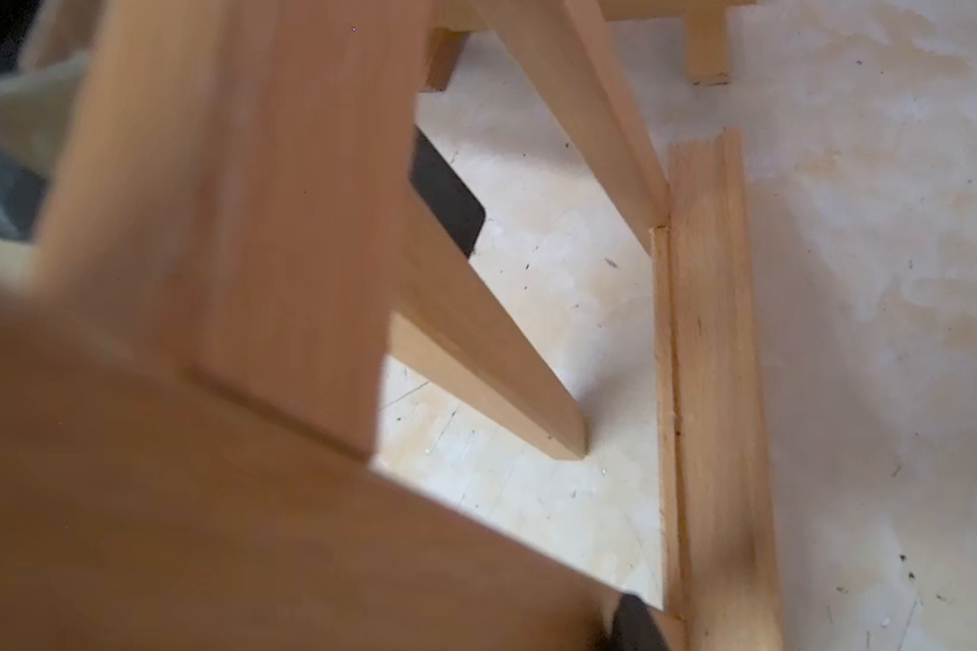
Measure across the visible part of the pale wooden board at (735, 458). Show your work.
Actual size: about 2.6 cm
Edges: (679, 463), (767, 456)
Size in the image = sqrt((767 - 679)^2 + (463 - 456)^2) = 88 px
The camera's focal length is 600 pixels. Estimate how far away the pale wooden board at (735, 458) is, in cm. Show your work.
Distance from the camera = focal length * actual size / size in the image = 600 * 2.6 / 88 = 17.7 cm
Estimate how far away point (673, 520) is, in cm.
18.9
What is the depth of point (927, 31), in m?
0.264
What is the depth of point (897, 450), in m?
0.220
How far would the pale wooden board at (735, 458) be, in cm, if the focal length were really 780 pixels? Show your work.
Distance from the camera = focal length * actual size / size in the image = 780 * 2.6 / 88 = 23.0 cm
